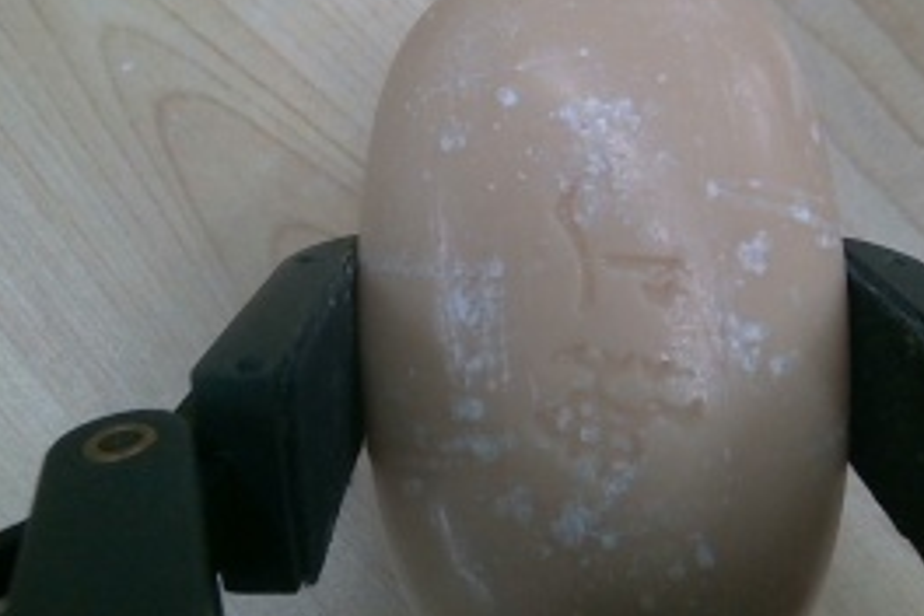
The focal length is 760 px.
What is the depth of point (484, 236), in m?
0.07
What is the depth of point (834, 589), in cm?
12.7
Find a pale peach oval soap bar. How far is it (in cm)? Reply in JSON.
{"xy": [603, 267], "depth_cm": 6.9}
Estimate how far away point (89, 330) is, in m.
0.13
